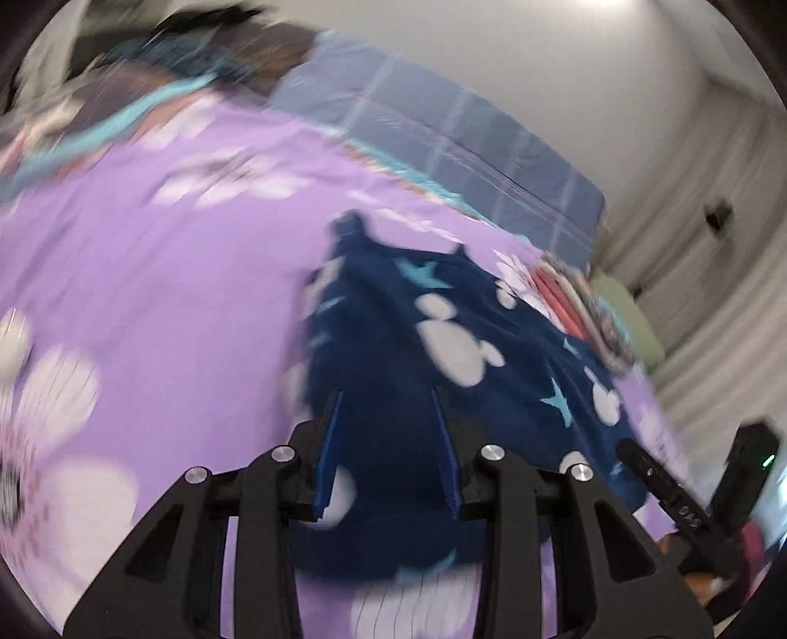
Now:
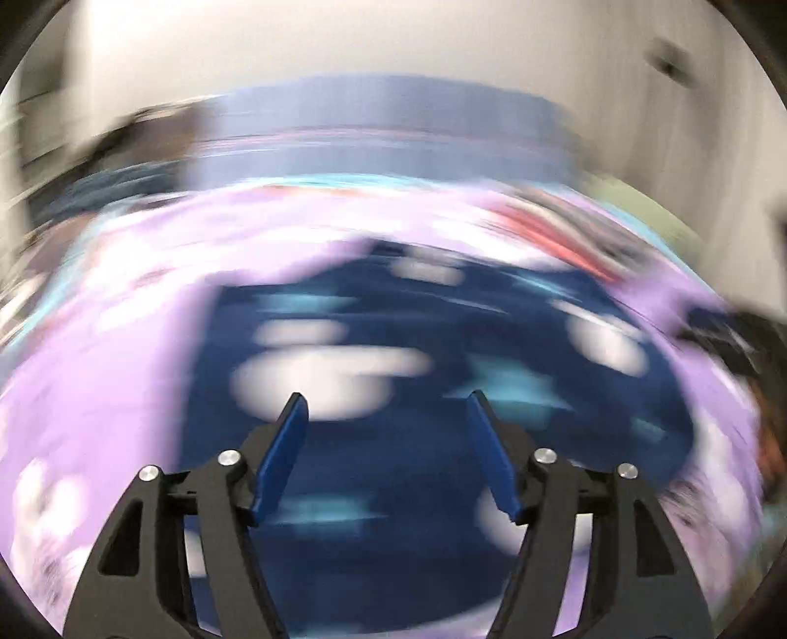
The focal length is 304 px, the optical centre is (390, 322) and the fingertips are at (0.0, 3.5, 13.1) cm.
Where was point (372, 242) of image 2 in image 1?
[456, 246]
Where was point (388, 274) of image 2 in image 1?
[479, 285]
